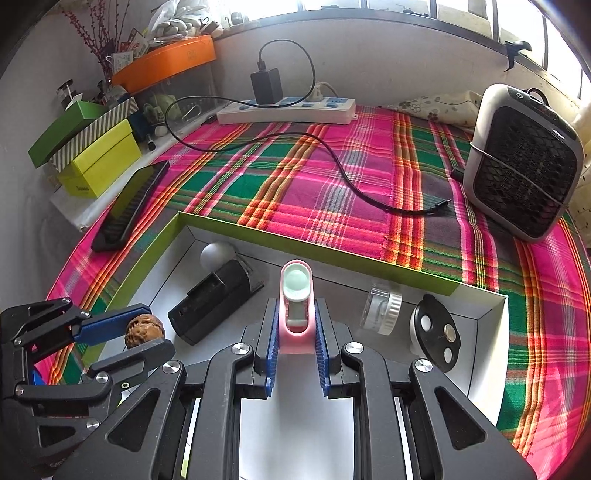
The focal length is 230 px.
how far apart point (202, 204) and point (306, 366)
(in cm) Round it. 19 centimetres.
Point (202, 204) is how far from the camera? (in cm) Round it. 22 centimetres.
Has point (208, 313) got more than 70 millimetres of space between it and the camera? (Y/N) Y.
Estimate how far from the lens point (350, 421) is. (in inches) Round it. 4 inches.
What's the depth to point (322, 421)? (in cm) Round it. 10 centimetres.
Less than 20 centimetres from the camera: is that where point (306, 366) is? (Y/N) Y.
